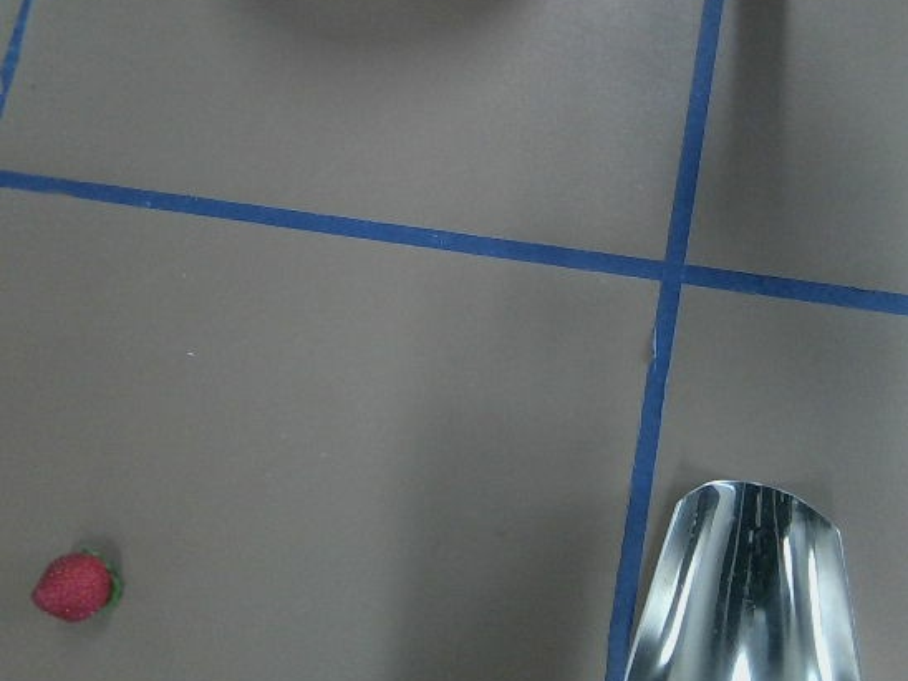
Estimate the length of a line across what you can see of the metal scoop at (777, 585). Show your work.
Actual size ≈ 8.4 cm
Edge pixels: (652, 585), (845, 585)
Size in the image = 845 − 652 = 193 px
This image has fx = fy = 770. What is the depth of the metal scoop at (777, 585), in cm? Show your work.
Depth = focal length × actual size ÷ size in the image = 770 × 8.4 ÷ 193 = 33.5 cm
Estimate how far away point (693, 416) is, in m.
0.368
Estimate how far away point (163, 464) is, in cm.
39.5
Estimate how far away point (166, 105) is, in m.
0.435
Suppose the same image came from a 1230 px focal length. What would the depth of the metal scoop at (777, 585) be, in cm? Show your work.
Depth = focal length × actual size ÷ size in the image = 1230 × 8.4 ÷ 193 = 53.5 cm
